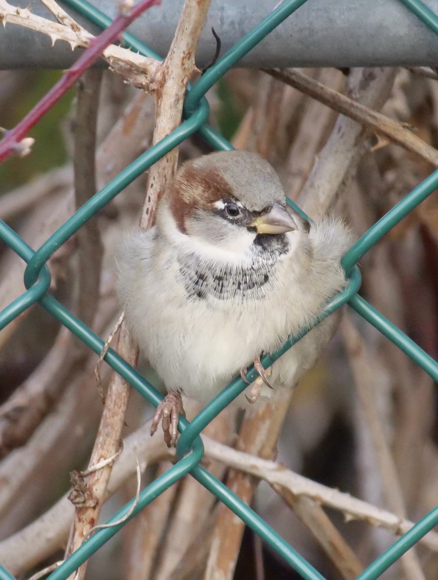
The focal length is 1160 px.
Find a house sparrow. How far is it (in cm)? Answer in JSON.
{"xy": [228, 281], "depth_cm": 25.2}
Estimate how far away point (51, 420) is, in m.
0.362
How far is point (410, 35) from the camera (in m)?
0.213
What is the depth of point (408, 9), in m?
0.212
